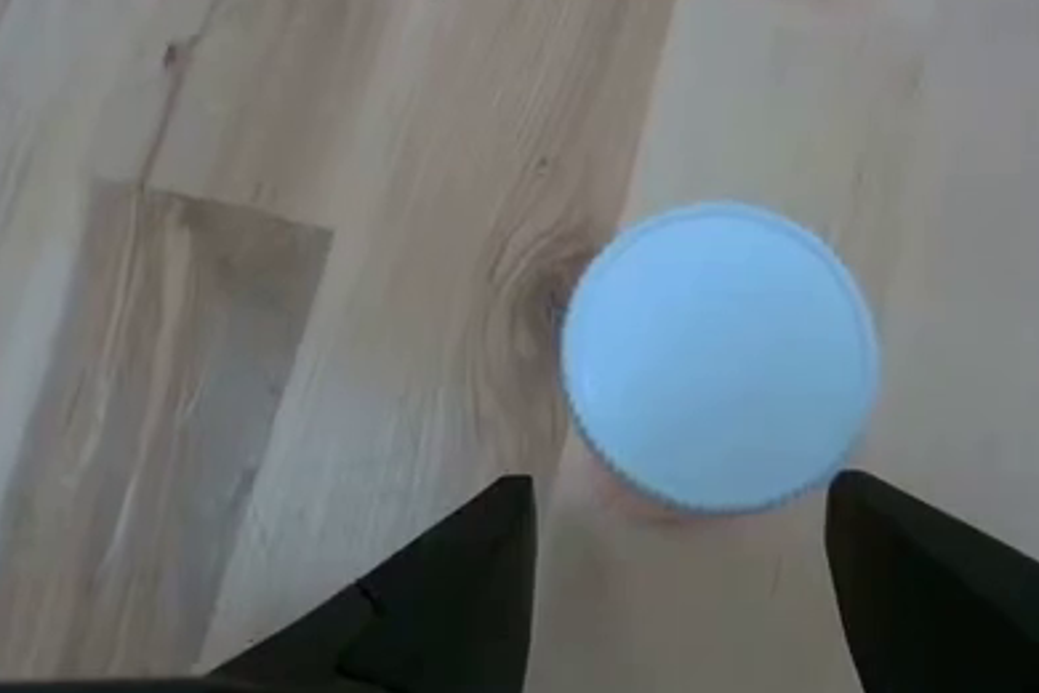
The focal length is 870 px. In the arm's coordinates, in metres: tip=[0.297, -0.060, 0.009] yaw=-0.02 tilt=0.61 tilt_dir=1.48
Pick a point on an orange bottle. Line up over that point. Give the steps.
Orange bottle: pixel (720, 361)
Going straight down, the gripper lands at: (682, 515)
Error right in the image ≈ -0.003 m
Error up in the image ≈ 0.008 m
Image right, in the arm's axes = (cos(yaw), sin(yaw)) = (cos(-0.02), sin(-0.02)) = (1.000, -0.020)
Image up, in the arm's axes = (-sin(yaw), cos(yaw)) = (0.020, 1.000)
Move = error right × image right + error up × image up = -0.003 × (1.000, -0.020) + 0.008 × (0.020, 1.000) = (-0.003, 0.008) m
Goal = tip + move = (0.297, -0.060) + (-0.003, 0.008) = (0.294, -0.052) m
Length of the move = √((-0.003)² + 0.008²) = 0.009 m
Lined up before the move (within 0.02 m)? 0.009 < 0.02, so yes
